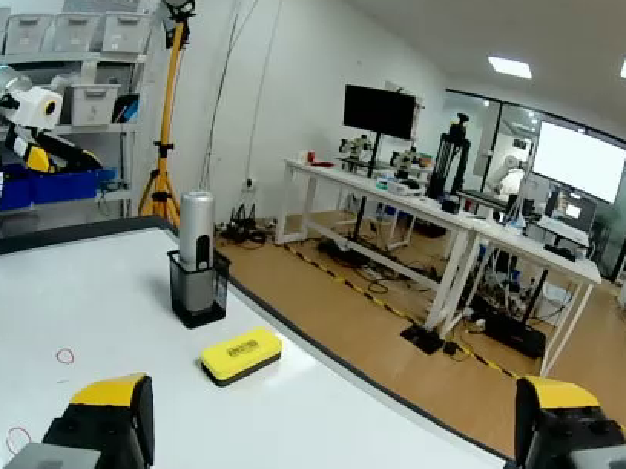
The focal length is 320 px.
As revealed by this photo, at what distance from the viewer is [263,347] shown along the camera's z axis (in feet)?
1.330

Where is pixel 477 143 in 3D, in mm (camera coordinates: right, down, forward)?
(2934, -1665, 5105)

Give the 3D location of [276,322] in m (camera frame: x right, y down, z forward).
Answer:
(-0.059, 0.141, 0.505)

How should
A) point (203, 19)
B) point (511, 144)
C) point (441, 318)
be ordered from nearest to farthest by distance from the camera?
point (441, 318) → point (203, 19) → point (511, 144)

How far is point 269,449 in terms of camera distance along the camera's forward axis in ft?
0.921

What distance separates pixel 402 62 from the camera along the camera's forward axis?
13.515ft

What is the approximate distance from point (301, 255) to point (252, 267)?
0.507 metres

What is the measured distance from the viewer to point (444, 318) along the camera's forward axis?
6.267ft

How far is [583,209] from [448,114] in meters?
4.395

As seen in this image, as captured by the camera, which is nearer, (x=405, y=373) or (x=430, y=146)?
(x=405, y=373)

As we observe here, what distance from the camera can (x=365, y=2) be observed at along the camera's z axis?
302.2 cm

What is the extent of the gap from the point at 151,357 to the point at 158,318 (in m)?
0.091

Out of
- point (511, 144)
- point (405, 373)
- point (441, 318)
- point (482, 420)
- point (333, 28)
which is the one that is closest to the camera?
point (482, 420)

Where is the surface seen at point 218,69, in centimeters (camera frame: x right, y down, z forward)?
(-81.6, -139.2, 240.6)

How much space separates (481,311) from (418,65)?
4000 millimetres

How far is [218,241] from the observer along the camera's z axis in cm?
270.2

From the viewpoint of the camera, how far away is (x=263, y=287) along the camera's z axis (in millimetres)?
2121

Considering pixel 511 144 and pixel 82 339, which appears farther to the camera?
pixel 511 144

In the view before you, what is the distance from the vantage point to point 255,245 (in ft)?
9.016

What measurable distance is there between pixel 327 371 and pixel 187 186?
2.509 meters

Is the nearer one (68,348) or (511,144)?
(68,348)

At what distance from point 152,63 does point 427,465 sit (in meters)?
2.649

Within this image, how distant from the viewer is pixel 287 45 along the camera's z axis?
277.6 cm
